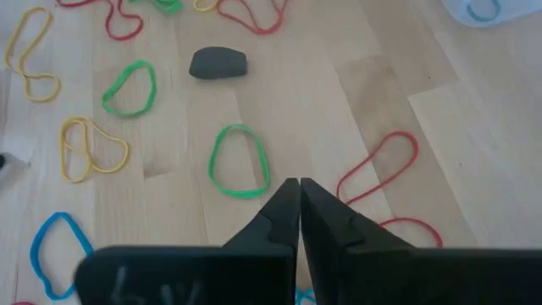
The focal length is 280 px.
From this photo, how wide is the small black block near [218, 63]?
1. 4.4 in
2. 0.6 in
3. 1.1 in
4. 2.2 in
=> 3
